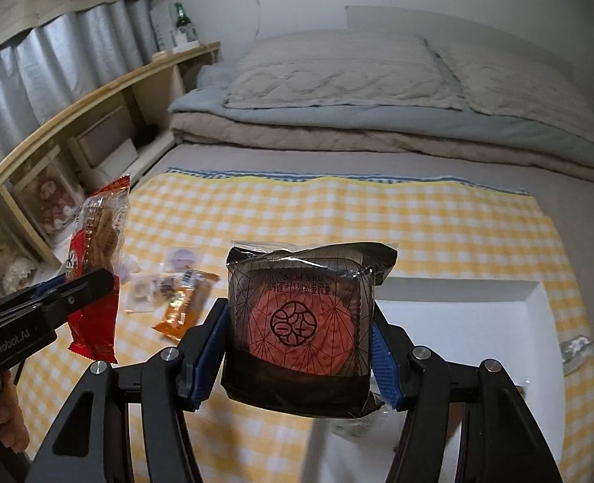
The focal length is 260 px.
> Range to the black-wrapped mooncake packet seen at x=303, y=325?
[A] 4 in
[B] 2 in
[C] 1 in
A
> Is the point at x=482, y=213 out past 30 in from the camera?
[A] No
[B] Yes
A
> depth of the point at x=489, y=137
[A] 20 in
[B] 40 in
A
> Of the white tray seen at x=486, y=317 and the point at x=364, y=61, which lies nearer to the camera?
[A] the white tray seen at x=486, y=317
[B] the point at x=364, y=61
A
> Please report the distance between the lens and the point at x=190, y=429.
[A] 4 in
[B] 6 in
[C] 9 in
[D] 2 in
C
